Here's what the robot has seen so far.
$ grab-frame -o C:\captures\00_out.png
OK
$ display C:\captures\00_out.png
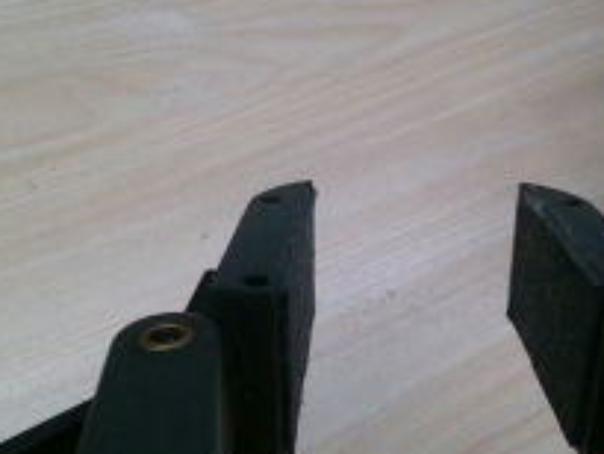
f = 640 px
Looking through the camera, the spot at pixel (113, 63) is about 23 cm away.
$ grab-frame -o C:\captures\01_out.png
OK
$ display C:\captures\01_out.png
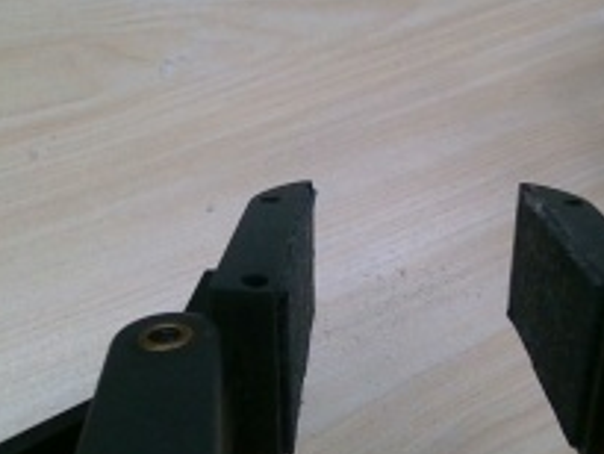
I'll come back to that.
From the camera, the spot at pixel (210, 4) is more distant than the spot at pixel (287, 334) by 16 cm.
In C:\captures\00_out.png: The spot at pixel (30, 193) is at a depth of 20 cm.
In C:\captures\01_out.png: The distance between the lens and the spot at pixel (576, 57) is 24 cm.
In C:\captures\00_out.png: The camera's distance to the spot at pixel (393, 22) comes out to 26 cm.
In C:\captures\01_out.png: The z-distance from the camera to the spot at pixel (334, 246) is 18 cm.
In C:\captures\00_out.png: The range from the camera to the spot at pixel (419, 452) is 16 cm.
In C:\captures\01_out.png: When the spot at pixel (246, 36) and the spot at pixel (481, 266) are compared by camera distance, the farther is the spot at pixel (246, 36).
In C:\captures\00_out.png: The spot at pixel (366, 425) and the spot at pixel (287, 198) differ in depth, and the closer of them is the spot at pixel (287, 198).
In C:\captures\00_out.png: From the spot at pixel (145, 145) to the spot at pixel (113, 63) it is 4 cm.
